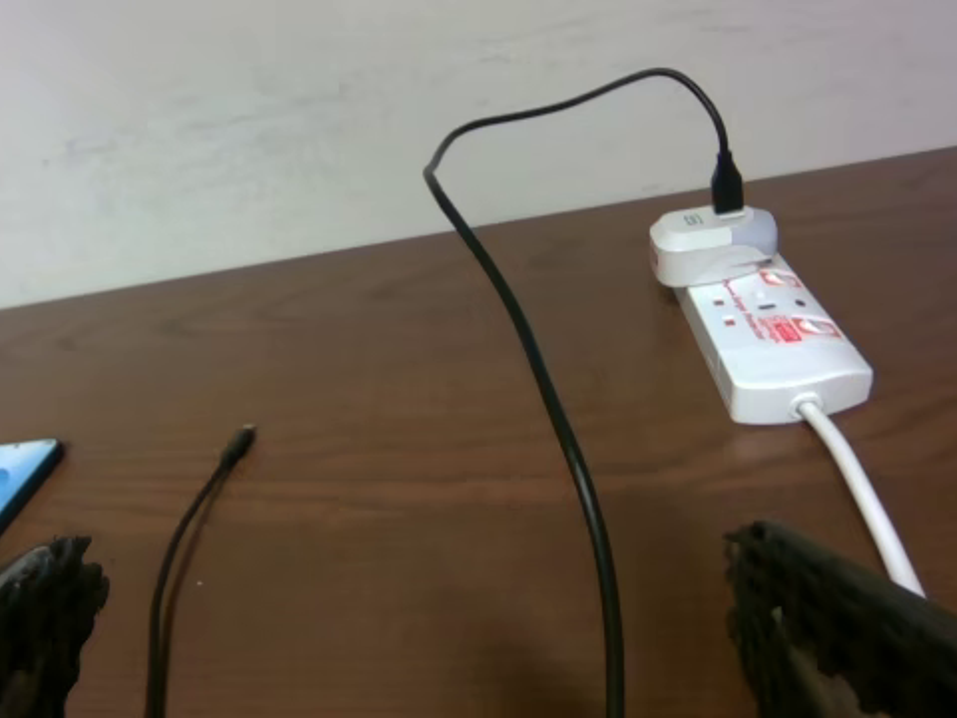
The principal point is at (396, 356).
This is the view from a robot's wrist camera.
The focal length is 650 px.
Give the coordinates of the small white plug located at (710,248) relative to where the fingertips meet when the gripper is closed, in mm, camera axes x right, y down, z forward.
(186, -98, 286)
